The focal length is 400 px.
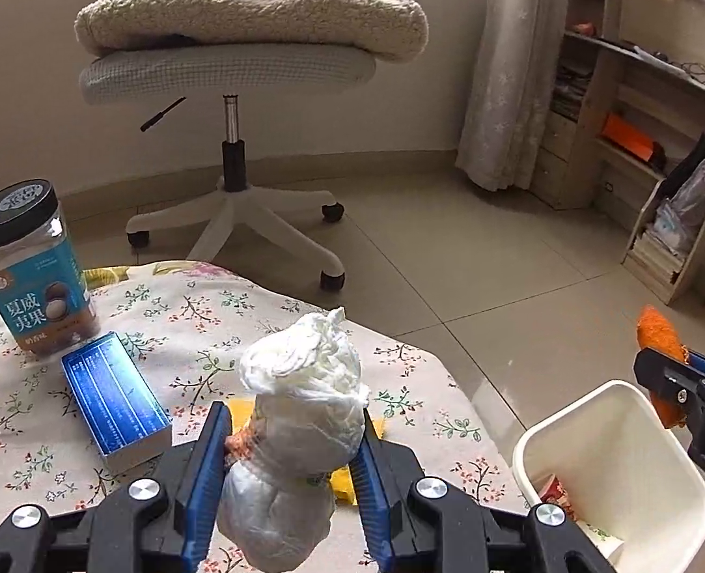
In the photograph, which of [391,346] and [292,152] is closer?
[391,346]

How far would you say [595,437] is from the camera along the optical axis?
0.40 meters

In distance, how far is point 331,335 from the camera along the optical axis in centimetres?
10.7

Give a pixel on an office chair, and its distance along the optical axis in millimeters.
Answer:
(231, 66), 491 millimeters

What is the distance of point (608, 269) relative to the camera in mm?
1155

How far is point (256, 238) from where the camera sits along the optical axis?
0.98 meters

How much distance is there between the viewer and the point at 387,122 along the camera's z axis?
53.24 inches

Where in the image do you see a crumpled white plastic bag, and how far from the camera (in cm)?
(296, 405), 9.2 cm

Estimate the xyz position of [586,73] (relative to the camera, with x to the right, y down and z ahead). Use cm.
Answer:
(91.9, -80.7, 117.4)

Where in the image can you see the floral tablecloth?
(36, 456)

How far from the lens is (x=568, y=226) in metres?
1.35

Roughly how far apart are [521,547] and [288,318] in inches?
15.89

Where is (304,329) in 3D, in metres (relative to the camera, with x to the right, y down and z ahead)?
(-0.013, 0.012, 0.106)

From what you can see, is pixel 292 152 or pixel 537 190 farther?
pixel 537 190

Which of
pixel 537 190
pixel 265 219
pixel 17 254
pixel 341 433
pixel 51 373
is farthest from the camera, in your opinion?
pixel 537 190

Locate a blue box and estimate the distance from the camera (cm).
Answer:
[118, 399], 24.9 cm

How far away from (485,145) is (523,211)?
283 mm

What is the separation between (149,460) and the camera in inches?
10.20

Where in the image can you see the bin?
(622,469)

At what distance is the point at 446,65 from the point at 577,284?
0.89m

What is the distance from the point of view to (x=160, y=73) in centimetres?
45.4

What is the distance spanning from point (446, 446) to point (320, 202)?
85.2 cm
